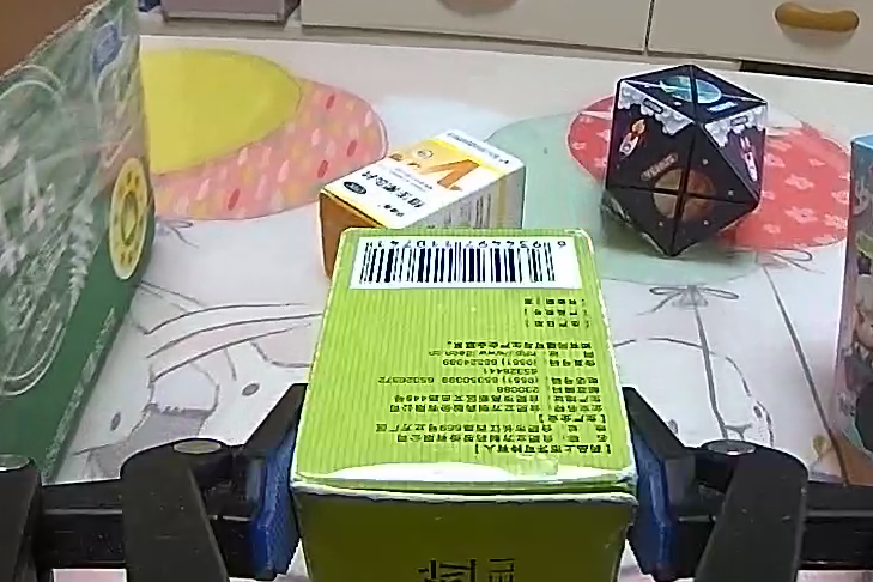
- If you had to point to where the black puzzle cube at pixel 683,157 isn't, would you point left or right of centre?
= left
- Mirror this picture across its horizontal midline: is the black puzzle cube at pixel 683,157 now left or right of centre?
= right
